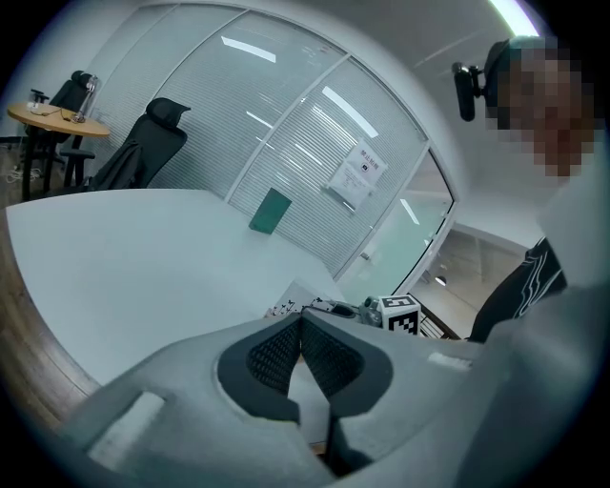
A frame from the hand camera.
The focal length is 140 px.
Q1. depth from camera for the point at column 342, row 238
I need it in centimetres. No need to be exact. Number only.
A1. 118

Q2. Give me the depth of the point at column 279, row 146. I need it in centimetres. No need to be exact. Number only.
A2. 89

Q3. Say whether the point at column 248, row 262 is located less than 20 cm from the camera that shot this.
A3. No.

Q4. So which is further, the point at column 408, row 195 or the point at column 227, row 145?
A4. point at column 408, row 195

Q5. How far is the point at column 436, row 245 from me, looking through this camera, in centimetres? No need to be exact. Number only.
A5. 144

Q6. Range to the point at column 265, row 139, in centimetres? No need to be exact. Number only.
A6. 84

